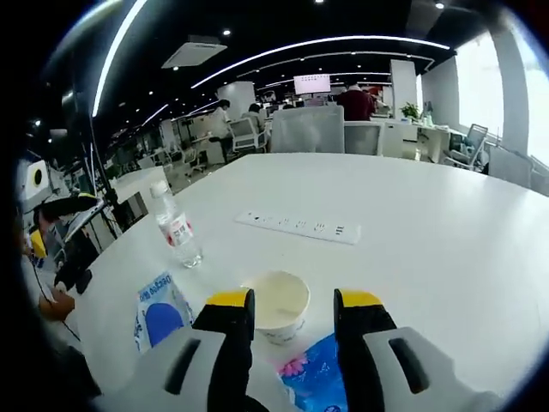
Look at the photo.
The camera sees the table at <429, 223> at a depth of 0.3 metres.
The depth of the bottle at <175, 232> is 0.3 metres.
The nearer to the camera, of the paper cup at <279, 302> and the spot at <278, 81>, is the paper cup at <279, 302>.
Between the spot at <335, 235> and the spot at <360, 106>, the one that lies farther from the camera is the spot at <360, 106>.
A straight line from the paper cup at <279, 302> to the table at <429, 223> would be 0.4 metres long.
